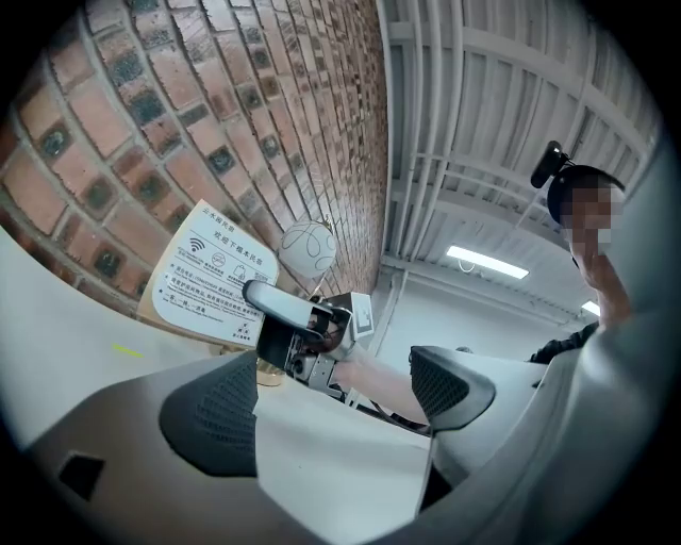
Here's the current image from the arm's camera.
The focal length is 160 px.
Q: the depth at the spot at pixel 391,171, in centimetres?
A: about 147.6 centimetres
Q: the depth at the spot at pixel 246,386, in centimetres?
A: about 6.4 centimetres
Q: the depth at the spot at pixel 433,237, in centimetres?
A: about 249.8 centimetres
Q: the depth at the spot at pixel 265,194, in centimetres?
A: about 33.3 centimetres
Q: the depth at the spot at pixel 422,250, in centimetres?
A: about 286.7 centimetres
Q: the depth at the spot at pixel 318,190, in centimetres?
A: about 51.4 centimetres
